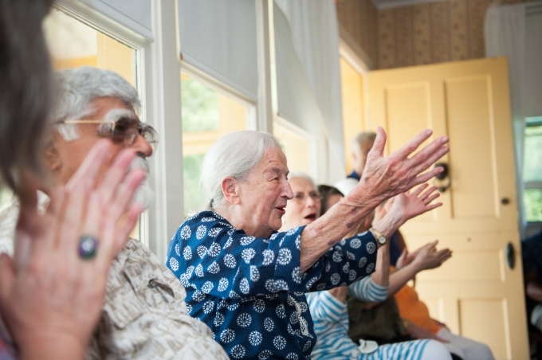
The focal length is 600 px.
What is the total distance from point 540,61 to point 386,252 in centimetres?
380

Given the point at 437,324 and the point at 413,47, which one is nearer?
the point at 437,324

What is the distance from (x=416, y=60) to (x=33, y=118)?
17.2ft

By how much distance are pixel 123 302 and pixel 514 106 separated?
15.8 feet

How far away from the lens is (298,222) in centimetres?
248

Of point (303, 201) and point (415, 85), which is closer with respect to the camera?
point (303, 201)

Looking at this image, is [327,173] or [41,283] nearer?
[41,283]

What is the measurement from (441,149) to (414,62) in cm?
431

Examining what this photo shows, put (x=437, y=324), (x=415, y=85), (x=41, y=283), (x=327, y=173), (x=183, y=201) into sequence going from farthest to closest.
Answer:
(x=415, y=85), (x=327, y=173), (x=437, y=324), (x=183, y=201), (x=41, y=283)

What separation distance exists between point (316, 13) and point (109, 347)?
3.01 metres

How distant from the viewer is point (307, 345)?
1.61 m

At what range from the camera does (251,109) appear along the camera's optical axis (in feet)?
9.87

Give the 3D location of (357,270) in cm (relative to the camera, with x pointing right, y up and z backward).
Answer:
(24, -25, -165)

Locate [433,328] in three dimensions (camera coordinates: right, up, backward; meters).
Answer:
(0.78, -0.72, -2.88)

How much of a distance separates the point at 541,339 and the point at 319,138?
2.16 meters

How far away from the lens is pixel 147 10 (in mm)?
2062

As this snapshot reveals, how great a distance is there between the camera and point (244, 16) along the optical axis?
2.86 meters

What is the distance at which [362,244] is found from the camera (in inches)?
66.6

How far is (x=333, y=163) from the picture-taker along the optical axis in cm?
392

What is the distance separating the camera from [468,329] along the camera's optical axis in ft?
14.8

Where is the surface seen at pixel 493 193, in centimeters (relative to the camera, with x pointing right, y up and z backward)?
(169, -11, -454)

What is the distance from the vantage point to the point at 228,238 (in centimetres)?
145

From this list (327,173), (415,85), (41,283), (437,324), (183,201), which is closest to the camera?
(41,283)
